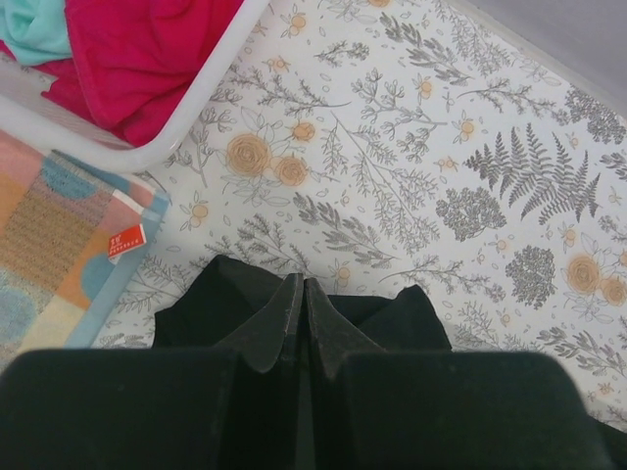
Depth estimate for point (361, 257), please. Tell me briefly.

About 0.354 m.

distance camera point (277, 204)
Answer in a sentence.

It's roughly 0.345 m from the lens.

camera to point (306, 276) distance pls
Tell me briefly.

0.344 m.

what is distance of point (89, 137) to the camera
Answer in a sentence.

It's about 0.231 m away.

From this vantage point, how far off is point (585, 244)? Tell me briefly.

Somewhere near 0.394 m.

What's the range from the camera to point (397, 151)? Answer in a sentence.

The depth is 0.367 m.

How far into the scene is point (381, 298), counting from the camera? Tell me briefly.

Approximately 0.352 m.

